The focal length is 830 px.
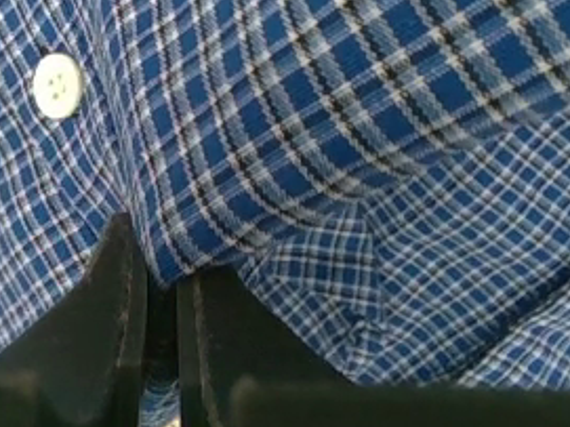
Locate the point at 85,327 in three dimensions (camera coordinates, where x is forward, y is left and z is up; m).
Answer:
(0.091, 0.022, -0.013)

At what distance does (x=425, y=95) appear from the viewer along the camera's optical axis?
0.096 m

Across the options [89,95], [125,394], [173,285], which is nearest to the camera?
[125,394]

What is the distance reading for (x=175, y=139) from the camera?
11.1 cm

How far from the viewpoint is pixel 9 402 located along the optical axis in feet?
0.113

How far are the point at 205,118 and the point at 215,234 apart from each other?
0.015m

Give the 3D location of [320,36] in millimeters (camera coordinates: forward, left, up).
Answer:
(98, -4, 21)

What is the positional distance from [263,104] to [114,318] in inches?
1.26

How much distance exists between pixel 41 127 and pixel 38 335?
0.230 feet

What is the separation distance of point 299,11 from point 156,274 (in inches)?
1.55

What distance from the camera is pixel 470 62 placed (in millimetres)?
92

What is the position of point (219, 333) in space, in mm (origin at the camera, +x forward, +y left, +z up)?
(91, 7, -13)

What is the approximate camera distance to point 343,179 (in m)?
0.104

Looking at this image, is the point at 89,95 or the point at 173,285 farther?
the point at 89,95

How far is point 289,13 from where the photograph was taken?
0.101 meters

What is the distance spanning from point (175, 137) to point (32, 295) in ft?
0.205

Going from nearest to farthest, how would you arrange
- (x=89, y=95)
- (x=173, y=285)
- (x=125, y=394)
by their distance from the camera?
(x=125, y=394) → (x=173, y=285) → (x=89, y=95)

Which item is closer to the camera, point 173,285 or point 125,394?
point 125,394

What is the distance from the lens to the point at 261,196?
0.351 ft

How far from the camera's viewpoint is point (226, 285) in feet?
0.352

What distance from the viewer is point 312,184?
10.5 cm

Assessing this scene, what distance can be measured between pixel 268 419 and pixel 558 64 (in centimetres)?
6.7
